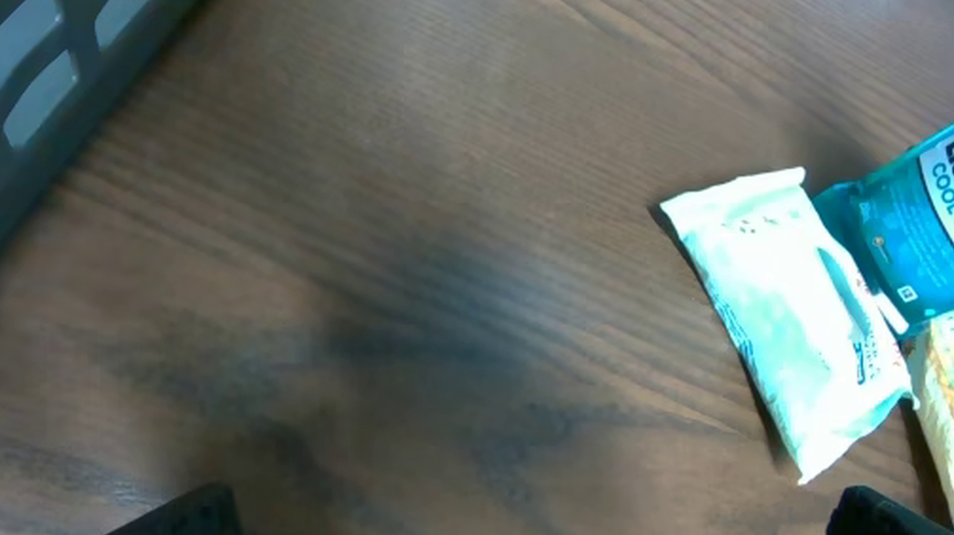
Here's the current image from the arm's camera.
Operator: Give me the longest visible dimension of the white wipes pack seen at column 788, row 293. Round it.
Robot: approx. 5 inches
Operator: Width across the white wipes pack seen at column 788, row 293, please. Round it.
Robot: approx. 2 inches
